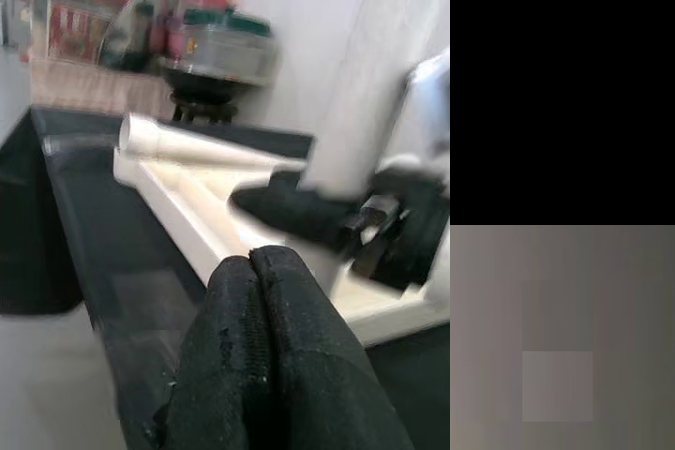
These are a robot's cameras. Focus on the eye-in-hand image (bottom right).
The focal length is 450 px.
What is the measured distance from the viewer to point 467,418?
1.92 inches

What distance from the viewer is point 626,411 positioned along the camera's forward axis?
0.055 meters

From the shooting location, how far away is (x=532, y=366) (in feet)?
0.147

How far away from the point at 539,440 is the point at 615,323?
0.74 inches

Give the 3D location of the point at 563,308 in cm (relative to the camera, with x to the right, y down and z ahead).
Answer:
(0.0, -0.3, 4.3)

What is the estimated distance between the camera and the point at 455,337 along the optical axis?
60 millimetres

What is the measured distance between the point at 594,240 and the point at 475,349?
0.067 ft

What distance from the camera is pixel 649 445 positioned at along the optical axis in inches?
2.65

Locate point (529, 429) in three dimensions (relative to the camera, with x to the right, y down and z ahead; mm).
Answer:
(-4, 11, 51)

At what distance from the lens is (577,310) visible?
43mm

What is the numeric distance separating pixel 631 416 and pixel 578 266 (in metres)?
0.023

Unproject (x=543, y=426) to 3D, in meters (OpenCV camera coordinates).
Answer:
(-0.002, 0.010, 0.052)

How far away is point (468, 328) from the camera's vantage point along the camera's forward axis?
0.184ft

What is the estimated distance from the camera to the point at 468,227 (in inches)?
2.35

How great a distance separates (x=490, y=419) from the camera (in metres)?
0.047
